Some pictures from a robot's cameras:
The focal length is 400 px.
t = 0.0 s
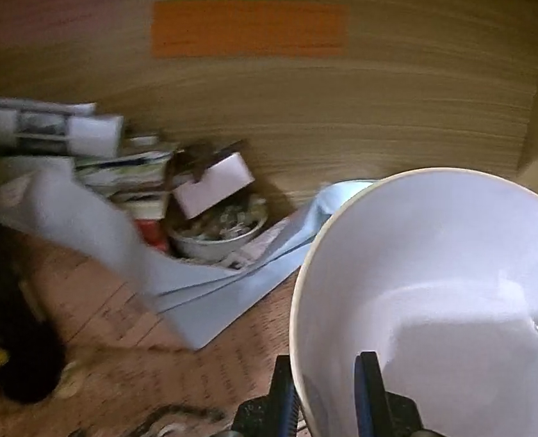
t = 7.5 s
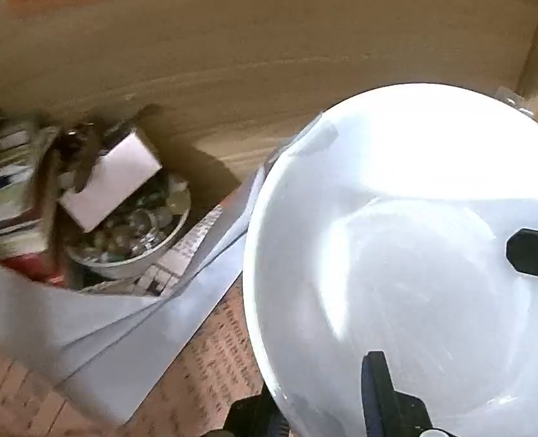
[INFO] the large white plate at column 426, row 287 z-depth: 14.4 centimetres
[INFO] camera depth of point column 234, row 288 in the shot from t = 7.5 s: 28.6 centimetres
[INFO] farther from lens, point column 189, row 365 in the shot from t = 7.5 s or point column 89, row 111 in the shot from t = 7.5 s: point column 89, row 111 in the shot from t = 7.5 s
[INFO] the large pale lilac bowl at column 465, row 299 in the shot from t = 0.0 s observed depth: 16.8 centimetres
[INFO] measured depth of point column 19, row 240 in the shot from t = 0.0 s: 24.5 centimetres
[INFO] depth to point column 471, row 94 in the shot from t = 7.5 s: 13.4 centimetres
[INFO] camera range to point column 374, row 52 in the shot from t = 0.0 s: 41.4 centimetres
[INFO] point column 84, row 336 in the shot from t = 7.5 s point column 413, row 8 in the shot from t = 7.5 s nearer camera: point column 84, row 336 in the shot from t = 7.5 s
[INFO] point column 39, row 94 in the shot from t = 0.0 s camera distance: 35.8 centimetres
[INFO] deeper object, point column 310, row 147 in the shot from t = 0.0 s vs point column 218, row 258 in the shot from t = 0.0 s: point column 310, row 147 in the shot from t = 0.0 s
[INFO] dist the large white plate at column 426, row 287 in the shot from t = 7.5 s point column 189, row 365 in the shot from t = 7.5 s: 16.5 centimetres
